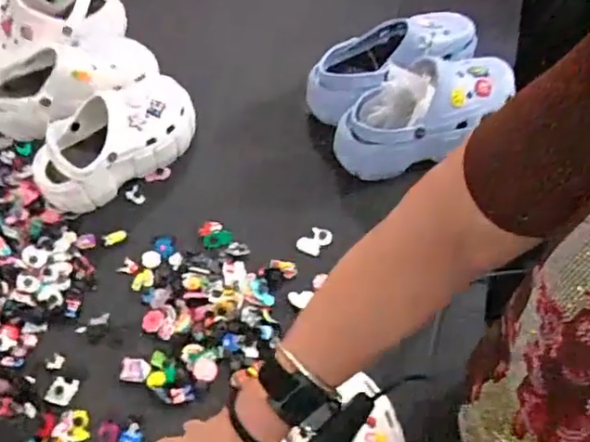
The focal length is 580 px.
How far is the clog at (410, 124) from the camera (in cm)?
77.4
